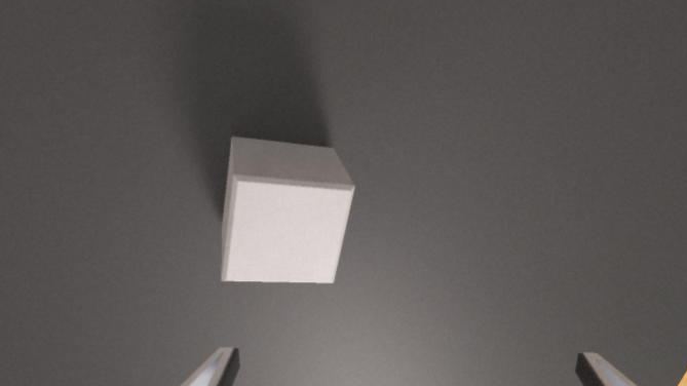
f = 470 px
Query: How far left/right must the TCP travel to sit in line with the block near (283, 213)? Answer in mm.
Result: left by 35 mm
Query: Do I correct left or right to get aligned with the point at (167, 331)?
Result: left
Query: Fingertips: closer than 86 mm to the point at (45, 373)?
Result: no
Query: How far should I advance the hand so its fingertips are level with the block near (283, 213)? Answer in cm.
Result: 3.7 cm
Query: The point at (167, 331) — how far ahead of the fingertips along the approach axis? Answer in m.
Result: 0.067 m
